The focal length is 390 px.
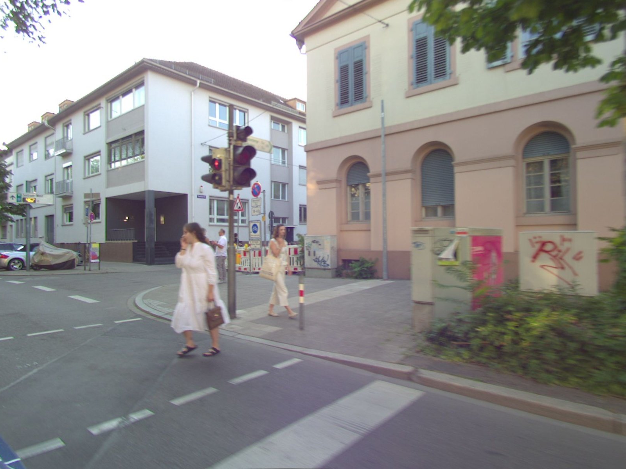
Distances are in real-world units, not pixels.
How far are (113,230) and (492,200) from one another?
73.7ft

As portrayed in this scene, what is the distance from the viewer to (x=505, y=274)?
4406 mm

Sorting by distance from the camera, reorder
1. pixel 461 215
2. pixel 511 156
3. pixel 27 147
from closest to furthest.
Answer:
1. pixel 511 156
2. pixel 461 215
3. pixel 27 147

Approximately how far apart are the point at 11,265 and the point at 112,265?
549 cm

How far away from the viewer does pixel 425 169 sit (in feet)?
38.9

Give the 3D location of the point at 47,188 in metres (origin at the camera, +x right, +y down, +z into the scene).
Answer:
(-22.29, -3.72, 31.59)

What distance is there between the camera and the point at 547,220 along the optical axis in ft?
32.8

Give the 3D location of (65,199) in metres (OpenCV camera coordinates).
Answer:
(-17.78, -2.48, 27.12)

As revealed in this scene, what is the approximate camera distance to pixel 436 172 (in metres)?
11.7

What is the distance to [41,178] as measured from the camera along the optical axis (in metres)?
32.1

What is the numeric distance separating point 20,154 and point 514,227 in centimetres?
4306

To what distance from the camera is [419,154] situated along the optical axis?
11.6m

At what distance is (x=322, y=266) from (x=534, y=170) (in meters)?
6.54

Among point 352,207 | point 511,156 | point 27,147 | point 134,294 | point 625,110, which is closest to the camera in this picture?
point 625,110

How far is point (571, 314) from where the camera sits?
469 cm

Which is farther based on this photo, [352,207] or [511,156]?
[352,207]

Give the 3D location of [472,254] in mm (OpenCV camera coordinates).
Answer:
(2130, 258, 5381)

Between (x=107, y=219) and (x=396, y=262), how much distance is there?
20.0 metres

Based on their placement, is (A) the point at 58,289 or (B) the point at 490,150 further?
(A) the point at 58,289

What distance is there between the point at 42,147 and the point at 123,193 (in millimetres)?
15909

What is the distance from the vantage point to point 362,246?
12.9m

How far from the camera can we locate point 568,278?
699 cm

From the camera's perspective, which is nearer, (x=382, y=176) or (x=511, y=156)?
(x=511, y=156)
